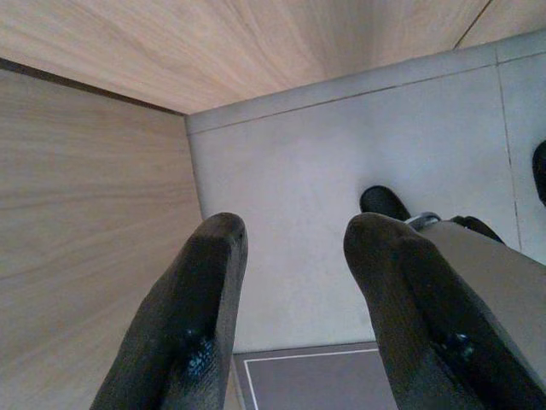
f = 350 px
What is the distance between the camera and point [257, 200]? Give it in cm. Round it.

Its depth is about 72 centimeters.

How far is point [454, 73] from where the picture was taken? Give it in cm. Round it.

61 centimeters, roughly.

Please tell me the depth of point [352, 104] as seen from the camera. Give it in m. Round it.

0.65 meters from the camera.

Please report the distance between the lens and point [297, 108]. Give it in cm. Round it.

It's about 67 centimeters away.

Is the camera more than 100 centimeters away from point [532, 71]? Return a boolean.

False

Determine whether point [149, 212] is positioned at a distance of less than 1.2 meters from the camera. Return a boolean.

True

